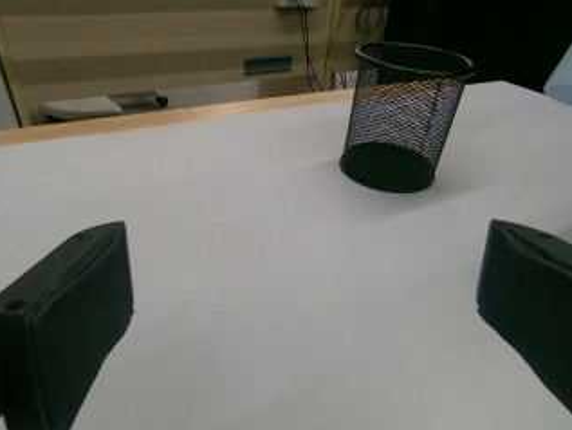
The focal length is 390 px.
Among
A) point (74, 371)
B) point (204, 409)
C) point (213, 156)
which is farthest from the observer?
point (213, 156)

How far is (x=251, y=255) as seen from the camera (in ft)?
0.81

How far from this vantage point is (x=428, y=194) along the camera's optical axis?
329mm

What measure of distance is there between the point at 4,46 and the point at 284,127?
113.2 centimetres

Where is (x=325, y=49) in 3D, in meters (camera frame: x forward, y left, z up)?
(1.608, -0.159, 0.675)

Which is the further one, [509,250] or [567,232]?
[567,232]

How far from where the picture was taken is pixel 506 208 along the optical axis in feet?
1.04

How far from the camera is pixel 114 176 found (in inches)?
12.33

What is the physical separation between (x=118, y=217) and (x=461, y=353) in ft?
0.74

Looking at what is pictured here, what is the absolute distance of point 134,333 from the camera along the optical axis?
0.625ft

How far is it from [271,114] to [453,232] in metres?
0.25

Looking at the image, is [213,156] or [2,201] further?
[213,156]

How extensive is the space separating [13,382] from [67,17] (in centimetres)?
138.1

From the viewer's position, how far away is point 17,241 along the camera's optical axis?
23.8 centimetres

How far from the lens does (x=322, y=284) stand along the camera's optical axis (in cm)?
23.1

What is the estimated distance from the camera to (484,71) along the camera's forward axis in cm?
122.2

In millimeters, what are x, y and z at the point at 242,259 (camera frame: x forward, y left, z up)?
(243, 27, -27)

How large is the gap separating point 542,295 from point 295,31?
1.59 metres

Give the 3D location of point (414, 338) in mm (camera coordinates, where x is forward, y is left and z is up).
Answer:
(204, -65, -63)

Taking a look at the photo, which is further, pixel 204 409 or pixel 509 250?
pixel 204 409

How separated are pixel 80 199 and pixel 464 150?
36.1 cm

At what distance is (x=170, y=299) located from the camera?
211 mm

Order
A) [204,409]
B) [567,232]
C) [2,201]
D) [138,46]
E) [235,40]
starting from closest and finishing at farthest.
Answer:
[204,409] < [2,201] < [567,232] < [138,46] < [235,40]
